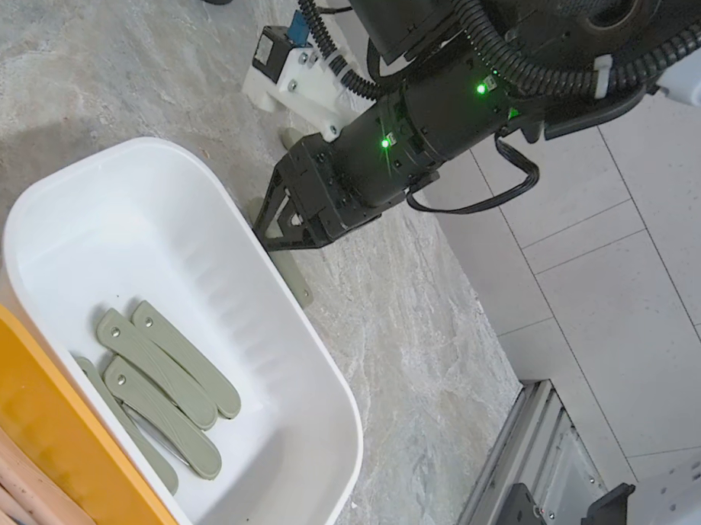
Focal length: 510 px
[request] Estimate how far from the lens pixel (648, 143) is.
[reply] 0.658 m
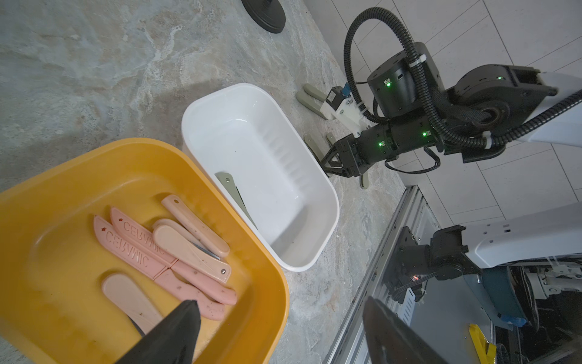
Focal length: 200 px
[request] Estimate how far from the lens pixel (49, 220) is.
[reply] 0.180 m
